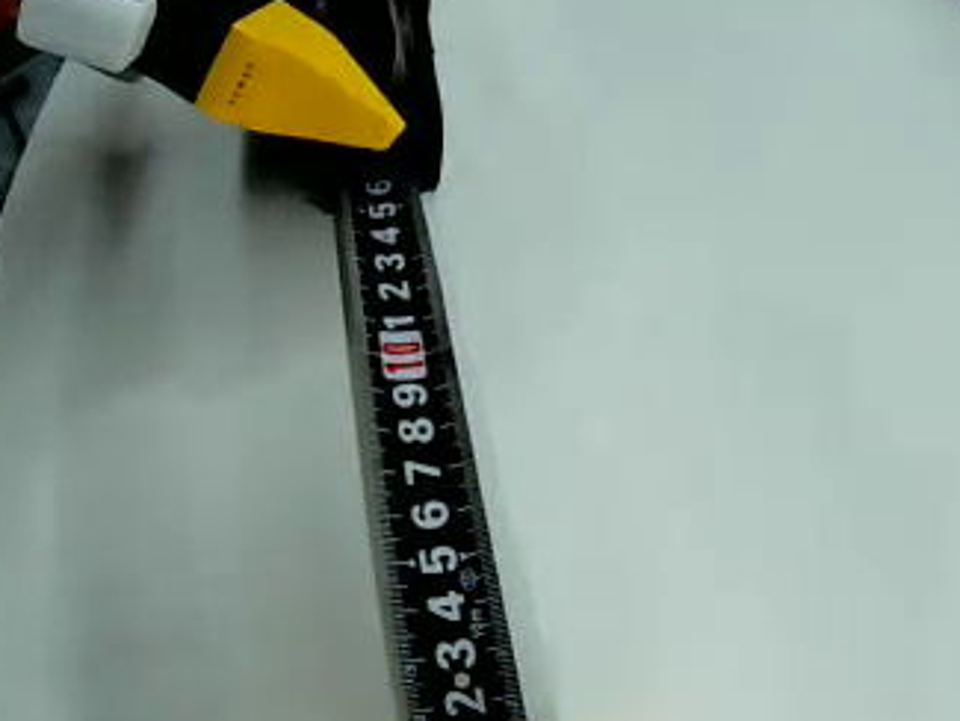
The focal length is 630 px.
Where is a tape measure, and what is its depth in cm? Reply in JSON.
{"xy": [450, 627], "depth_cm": 11.7}
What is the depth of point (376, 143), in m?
0.139
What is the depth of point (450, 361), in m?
0.139
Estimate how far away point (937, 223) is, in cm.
17.1
